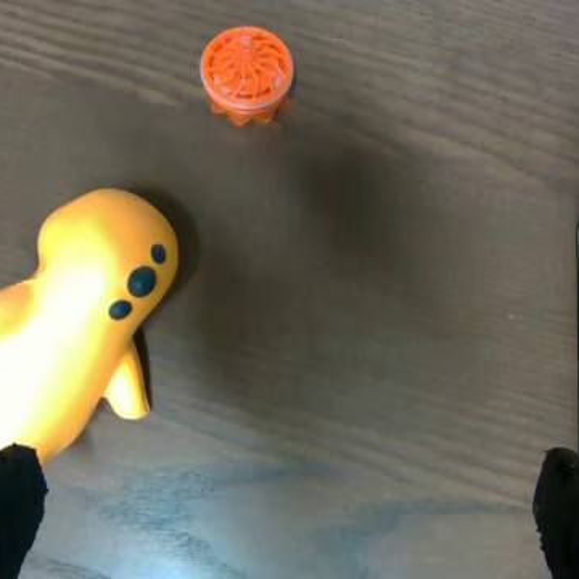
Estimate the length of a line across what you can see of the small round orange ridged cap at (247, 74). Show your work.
Actual size ≈ 5.0 cm
Edge pixels: (203, 82), (292, 67)
Apparent size = √((292 − 203)² + (82 − 67)²) = 90 px
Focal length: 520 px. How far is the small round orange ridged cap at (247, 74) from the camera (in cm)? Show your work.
Distance = focal length × actual size ÷ apparent size = 520 × 5.0 ÷ 90 = 28.9 cm
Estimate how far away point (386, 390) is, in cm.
27.7
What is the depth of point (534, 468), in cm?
27.2
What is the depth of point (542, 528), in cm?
9.2
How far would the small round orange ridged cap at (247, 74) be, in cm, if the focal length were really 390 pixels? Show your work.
Distance = focal length × actual size ÷ apparent size = 390 × 5.0 ÷ 90 = 21.7 cm
